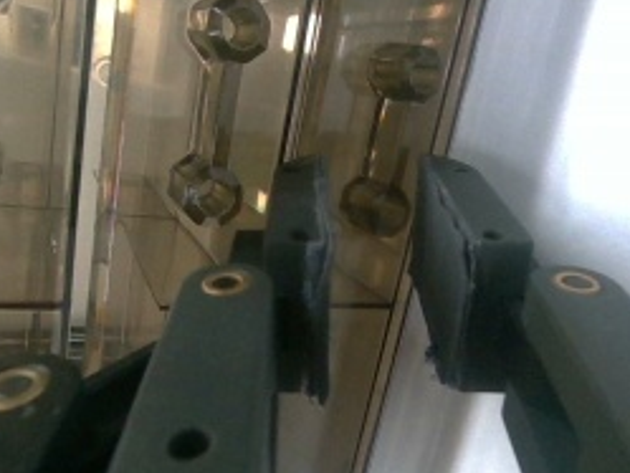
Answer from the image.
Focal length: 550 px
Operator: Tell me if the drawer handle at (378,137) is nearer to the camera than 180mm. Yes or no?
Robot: Yes
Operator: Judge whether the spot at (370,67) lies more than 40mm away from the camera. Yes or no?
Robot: Yes
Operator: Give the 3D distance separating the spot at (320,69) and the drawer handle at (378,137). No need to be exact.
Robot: 16mm
